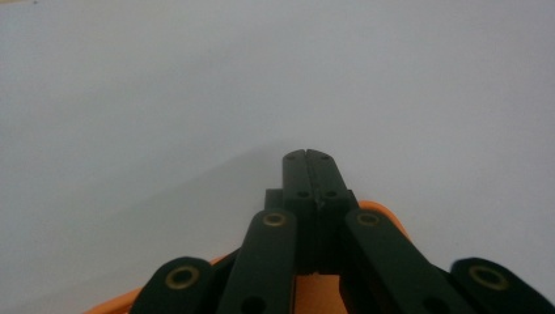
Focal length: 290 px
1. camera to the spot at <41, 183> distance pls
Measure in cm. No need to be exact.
11 cm
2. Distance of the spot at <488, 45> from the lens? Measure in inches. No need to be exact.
7 in
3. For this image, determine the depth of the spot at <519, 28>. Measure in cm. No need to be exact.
19 cm
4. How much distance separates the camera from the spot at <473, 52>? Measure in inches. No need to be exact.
7 in
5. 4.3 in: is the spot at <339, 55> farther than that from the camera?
yes
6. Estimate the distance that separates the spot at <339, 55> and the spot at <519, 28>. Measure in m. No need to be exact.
0.14 m
